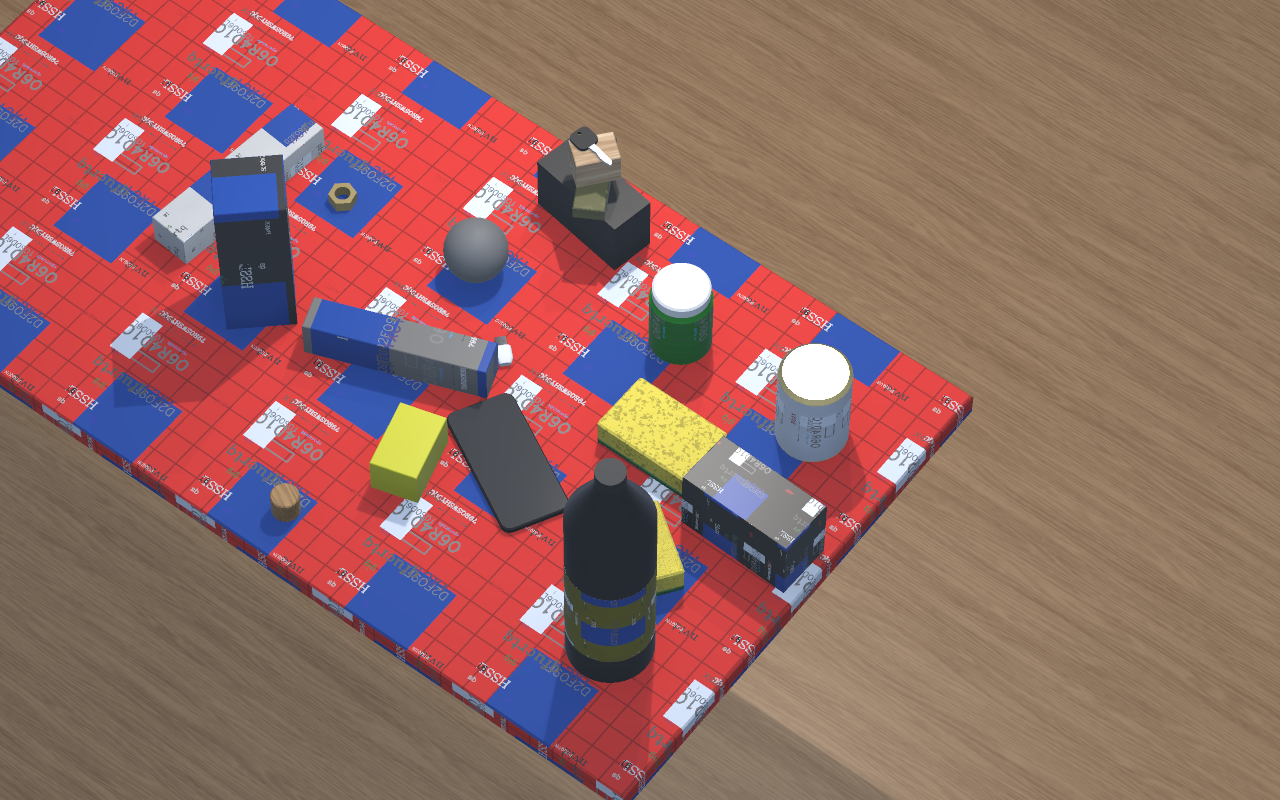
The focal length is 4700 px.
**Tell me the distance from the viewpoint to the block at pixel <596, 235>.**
4.79 m

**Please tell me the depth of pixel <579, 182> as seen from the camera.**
4.75 m

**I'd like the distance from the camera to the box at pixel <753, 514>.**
4.55 m

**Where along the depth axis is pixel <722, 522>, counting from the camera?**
4.58 m

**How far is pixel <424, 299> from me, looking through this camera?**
4.79 m

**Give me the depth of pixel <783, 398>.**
4.61 m

